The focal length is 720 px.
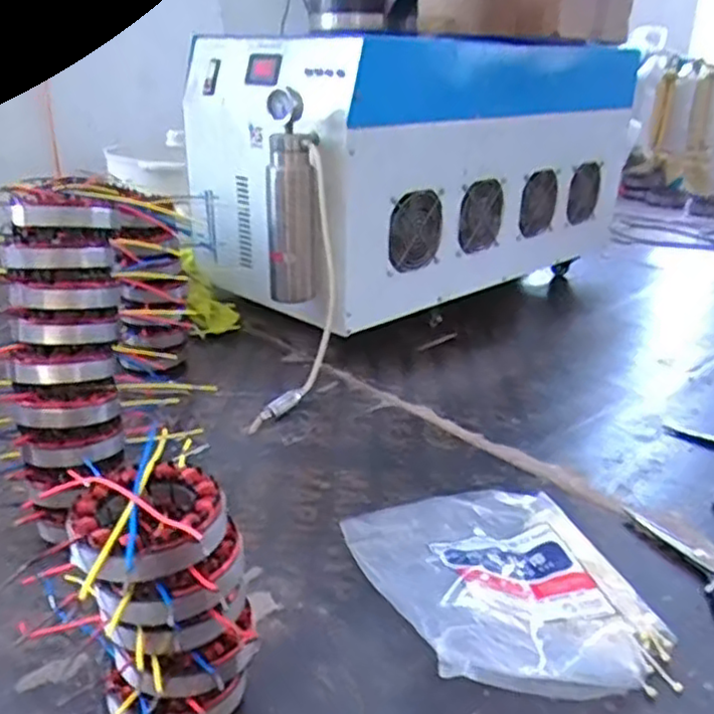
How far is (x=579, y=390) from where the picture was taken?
3.152 ft

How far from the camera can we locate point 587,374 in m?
1.010

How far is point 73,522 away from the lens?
40.1 centimetres

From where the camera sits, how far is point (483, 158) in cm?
107.9

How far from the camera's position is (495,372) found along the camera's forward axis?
1.014 m

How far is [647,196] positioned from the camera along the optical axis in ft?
6.993

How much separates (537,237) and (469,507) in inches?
27.60

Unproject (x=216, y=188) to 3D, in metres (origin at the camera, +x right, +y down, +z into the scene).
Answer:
(-0.212, -0.255, 1.084)

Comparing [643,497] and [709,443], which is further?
[709,443]

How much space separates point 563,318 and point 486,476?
0.620 meters

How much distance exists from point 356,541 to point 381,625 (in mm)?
102

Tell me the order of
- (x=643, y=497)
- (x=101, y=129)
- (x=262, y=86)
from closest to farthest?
(x=643, y=497) → (x=262, y=86) → (x=101, y=129)

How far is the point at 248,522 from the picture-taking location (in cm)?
66.4

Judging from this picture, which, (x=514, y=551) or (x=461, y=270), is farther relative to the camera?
(x=461, y=270)

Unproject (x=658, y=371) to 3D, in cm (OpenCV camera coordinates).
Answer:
(42.9, 2.1, 102.2)

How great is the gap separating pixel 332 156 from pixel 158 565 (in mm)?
646

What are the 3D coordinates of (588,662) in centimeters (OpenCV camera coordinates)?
(15.8, 20.7, 48.7)

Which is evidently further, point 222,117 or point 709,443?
point 222,117

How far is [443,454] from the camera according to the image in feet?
2.568

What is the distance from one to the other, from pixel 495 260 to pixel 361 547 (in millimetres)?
687

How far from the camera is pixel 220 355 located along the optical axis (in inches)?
40.50

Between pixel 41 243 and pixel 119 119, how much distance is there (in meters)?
1.132

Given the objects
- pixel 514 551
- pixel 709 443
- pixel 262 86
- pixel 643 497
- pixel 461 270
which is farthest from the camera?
pixel 461 270
